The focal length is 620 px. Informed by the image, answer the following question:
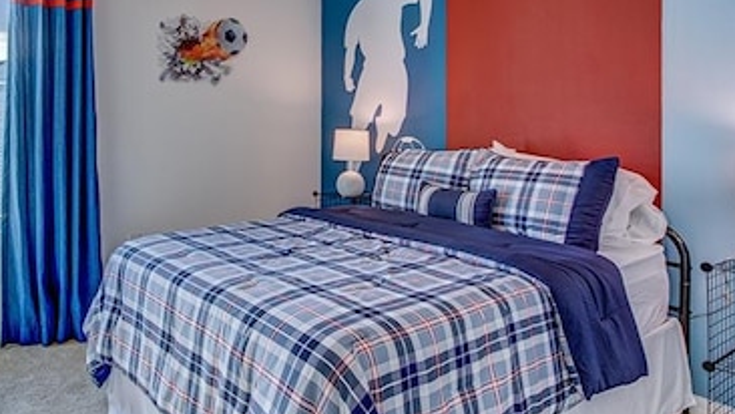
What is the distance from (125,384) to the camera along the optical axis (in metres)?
2.50

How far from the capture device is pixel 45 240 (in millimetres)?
3302

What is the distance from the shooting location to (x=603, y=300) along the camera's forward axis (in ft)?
8.41

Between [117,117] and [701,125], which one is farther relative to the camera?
[117,117]

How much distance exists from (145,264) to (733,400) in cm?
261

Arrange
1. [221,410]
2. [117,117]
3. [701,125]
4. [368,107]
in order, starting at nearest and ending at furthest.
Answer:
[221,410], [701,125], [117,117], [368,107]

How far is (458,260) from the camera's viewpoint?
2.56m

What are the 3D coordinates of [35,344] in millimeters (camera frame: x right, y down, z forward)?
(-1895, 793, 3339)

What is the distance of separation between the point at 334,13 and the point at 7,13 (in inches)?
94.7

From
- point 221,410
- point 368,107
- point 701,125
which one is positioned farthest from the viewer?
point 368,107

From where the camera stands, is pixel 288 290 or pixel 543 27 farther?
pixel 543 27

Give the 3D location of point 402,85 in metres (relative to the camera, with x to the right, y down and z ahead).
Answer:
(0.22, -0.85, 4.34)

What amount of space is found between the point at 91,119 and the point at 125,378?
1.64 metres

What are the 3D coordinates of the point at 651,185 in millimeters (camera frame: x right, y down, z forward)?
(1326, -116, 3255)

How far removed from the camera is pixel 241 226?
3.10 metres

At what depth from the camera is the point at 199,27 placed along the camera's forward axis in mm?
4015

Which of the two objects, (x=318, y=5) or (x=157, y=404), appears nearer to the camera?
(x=157, y=404)

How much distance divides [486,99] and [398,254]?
1.65 metres

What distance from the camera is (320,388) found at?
5.48 ft

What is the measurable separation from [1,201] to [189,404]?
1986 mm

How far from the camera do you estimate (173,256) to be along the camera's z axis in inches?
96.9

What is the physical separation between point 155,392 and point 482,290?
4.02ft

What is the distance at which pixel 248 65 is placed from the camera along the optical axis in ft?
14.3
